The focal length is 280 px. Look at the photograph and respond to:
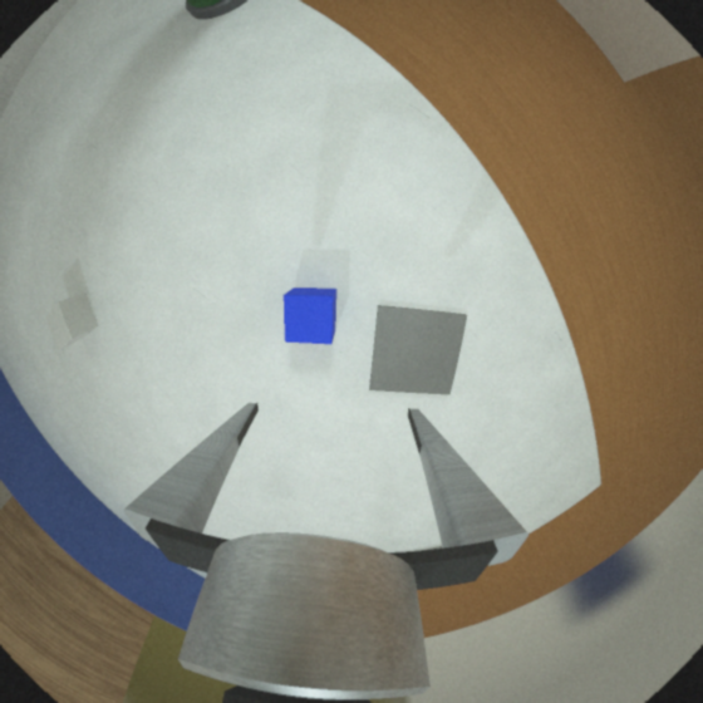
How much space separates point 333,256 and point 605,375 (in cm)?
138.3

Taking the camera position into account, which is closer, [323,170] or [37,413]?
[323,170]

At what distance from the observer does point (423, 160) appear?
20.7cm

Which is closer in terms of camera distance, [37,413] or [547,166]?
[37,413]

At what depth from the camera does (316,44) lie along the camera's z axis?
15.8 centimetres

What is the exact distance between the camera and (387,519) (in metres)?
0.38

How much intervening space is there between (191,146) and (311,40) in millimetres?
163

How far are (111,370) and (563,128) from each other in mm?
1395

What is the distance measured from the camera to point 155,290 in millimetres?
258

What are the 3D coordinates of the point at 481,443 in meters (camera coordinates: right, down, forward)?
(0.163, 0.115, 0.318)

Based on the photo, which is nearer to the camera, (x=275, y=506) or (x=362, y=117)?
(x=362, y=117)

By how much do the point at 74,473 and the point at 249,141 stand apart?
32.38 inches

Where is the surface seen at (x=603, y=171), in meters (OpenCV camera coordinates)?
(0.961, -0.687, 0.620)

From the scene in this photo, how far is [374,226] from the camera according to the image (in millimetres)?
233

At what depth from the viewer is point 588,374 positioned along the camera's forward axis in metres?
0.94

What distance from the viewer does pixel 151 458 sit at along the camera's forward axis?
35.9 centimetres

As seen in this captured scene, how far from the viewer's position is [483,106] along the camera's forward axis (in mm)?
599
